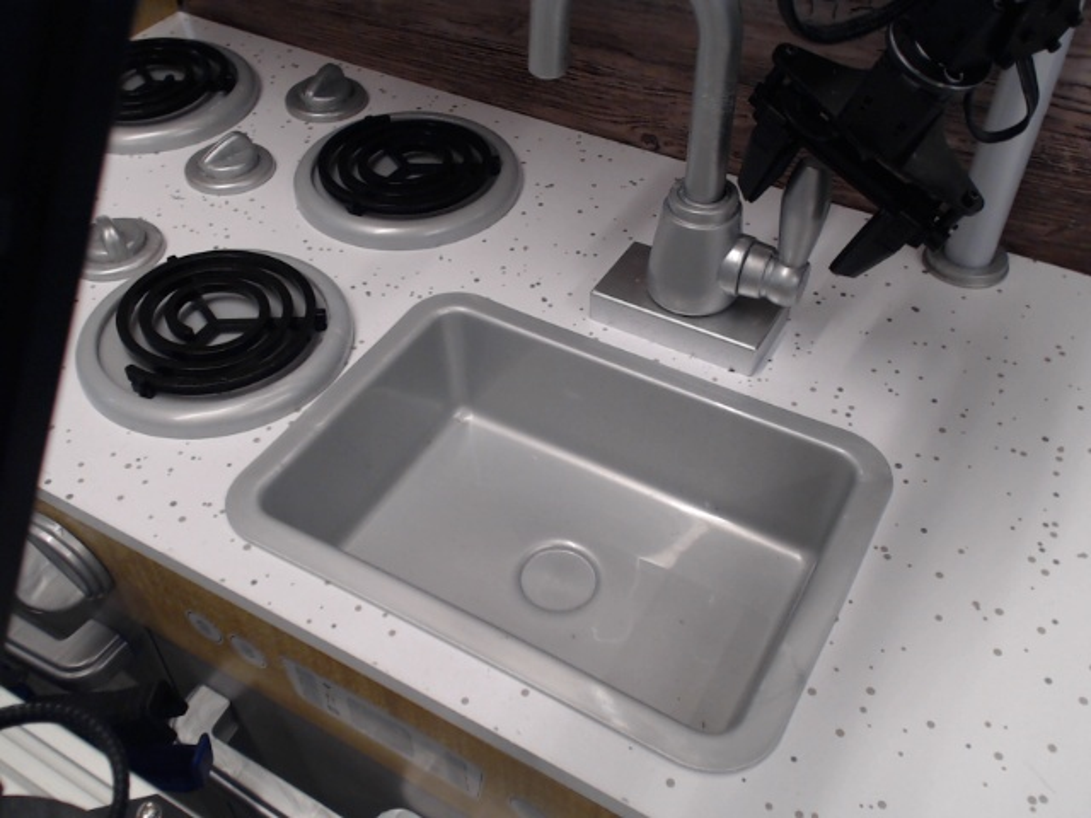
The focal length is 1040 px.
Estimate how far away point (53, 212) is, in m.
0.14
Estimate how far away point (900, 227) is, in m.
0.42
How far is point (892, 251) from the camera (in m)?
0.43
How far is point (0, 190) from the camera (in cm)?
13.0
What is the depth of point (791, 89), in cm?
42.6
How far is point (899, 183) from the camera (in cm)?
42.7
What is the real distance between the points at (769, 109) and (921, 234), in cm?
8.1
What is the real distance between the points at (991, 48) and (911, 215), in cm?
7.5
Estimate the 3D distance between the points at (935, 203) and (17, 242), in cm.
36.6
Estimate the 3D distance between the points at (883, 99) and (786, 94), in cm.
4.6
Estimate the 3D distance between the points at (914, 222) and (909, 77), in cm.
6.7
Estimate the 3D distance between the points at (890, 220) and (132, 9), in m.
0.35
